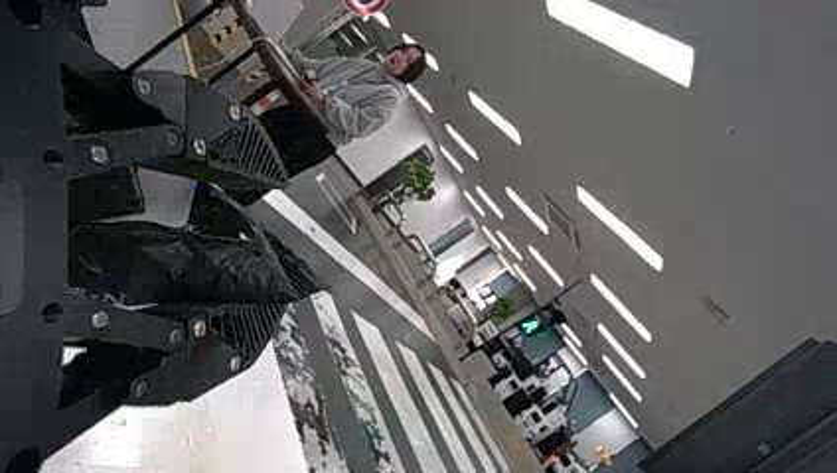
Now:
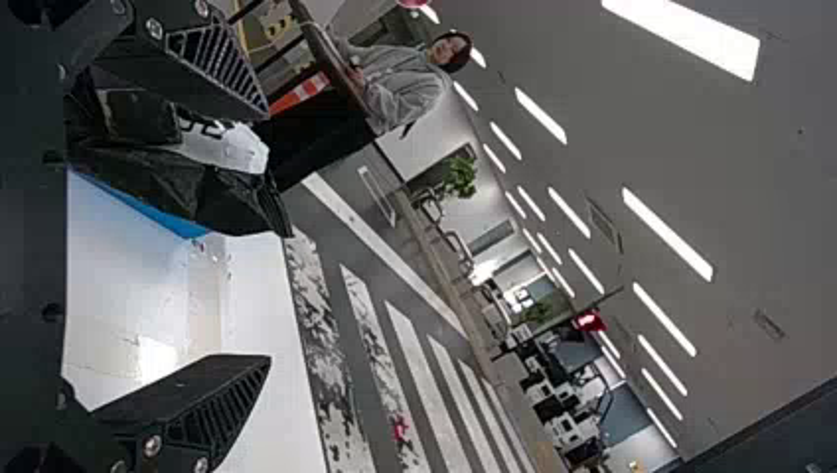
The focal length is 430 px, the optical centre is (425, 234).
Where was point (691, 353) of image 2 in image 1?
[647, 339]
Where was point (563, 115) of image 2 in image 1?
[516, 117]
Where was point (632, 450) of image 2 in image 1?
[597, 434]
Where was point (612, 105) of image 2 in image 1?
[563, 107]
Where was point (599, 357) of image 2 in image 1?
[561, 347]
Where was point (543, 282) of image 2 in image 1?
[506, 278]
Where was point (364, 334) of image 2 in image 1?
[333, 347]
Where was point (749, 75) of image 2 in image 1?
[686, 82]
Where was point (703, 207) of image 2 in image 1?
[652, 203]
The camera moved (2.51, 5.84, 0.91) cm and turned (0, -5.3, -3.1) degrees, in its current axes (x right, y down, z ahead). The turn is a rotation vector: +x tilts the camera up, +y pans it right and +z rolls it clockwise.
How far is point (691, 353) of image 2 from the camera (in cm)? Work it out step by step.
Match in image 1: (647, 339)
Lens distortion: small
With the camera's turn undone = (647, 339) rotated by (0, 5.3, 3.1) degrees = (694, 358)
Parallax in y = 358 - 353 = 5 px, too small to triangulate
Depth ≈ 585.4 cm
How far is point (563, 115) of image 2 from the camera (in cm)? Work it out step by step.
Match in image 1: (516, 117)
Lens distortion: small
With the camera's turn undone = (516, 117) rotated by (0, 5.3, 3.1) degrees = (565, 120)
Parallax in y = 120 - 115 = 5 px, too small to triangulate
Depth ≈ 516.3 cm
